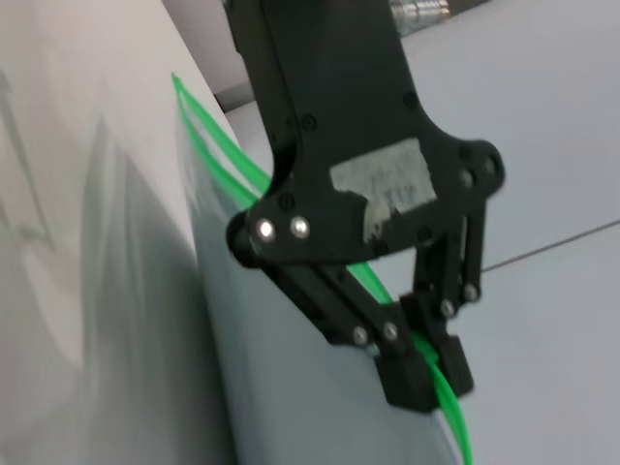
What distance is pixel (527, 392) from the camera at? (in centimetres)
50.9 centimetres
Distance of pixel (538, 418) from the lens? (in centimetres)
49.8 centimetres
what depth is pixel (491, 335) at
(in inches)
21.3 inches
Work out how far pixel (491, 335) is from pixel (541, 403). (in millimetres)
70 millimetres
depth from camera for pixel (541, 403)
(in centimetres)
50.3 centimetres
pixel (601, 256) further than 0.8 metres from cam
no
